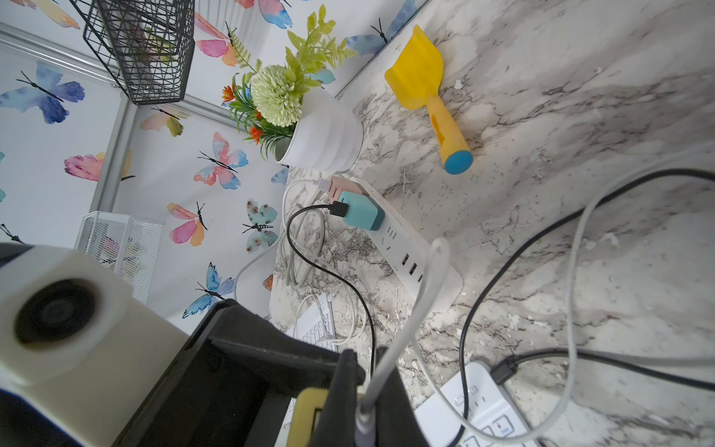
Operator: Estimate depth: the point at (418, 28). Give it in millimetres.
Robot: 301 millimetres
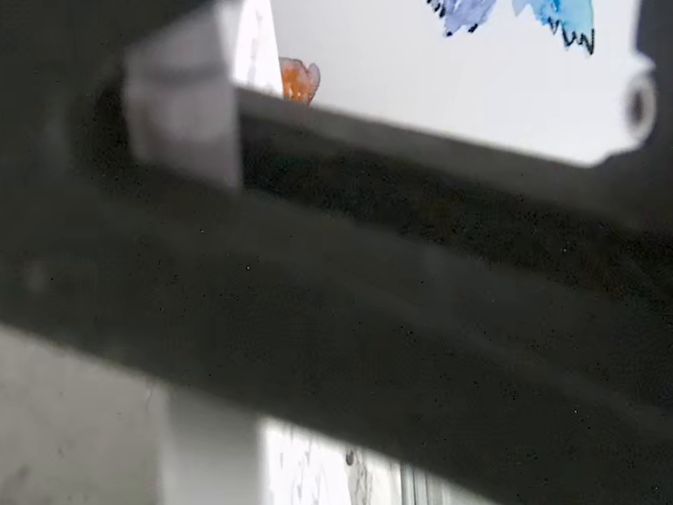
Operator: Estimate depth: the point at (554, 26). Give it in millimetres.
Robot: 416 millimetres
